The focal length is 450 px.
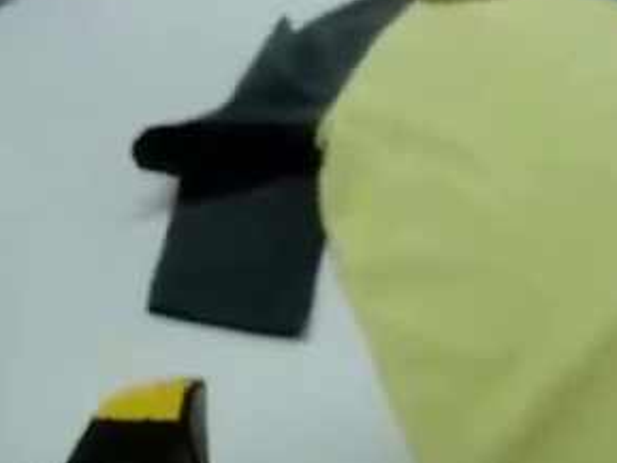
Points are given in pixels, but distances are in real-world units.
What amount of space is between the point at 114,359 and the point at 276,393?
89 mm

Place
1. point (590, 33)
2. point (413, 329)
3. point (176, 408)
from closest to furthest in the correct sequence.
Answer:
point (176, 408)
point (413, 329)
point (590, 33)

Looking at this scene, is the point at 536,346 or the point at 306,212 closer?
the point at 536,346

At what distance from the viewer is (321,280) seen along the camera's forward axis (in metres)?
0.206

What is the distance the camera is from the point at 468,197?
0.210 m

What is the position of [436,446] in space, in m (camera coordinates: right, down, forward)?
(0.043, 0.081, 0.150)

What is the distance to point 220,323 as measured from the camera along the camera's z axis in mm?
203

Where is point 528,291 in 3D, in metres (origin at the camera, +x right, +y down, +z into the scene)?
(0.091, 0.027, 0.174)

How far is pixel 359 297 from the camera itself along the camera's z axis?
0.195 m

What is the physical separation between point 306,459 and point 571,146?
204mm

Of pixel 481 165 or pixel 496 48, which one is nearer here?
pixel 481 165

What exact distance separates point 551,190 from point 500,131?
0.162ft

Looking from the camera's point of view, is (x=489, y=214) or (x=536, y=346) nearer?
(x=536, y=346)

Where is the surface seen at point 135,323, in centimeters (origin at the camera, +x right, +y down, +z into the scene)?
(-9.0, 4.6, 21.6)

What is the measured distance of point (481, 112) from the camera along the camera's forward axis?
0.242m

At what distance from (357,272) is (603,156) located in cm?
14.5

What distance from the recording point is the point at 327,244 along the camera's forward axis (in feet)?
0.711

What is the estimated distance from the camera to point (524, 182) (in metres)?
0.207

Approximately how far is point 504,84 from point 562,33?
0.087 m

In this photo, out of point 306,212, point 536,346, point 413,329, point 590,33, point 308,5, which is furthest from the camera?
point 308,5

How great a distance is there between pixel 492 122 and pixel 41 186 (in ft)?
1.066

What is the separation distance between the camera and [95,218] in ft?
0.887

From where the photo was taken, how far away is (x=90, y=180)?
0.296m
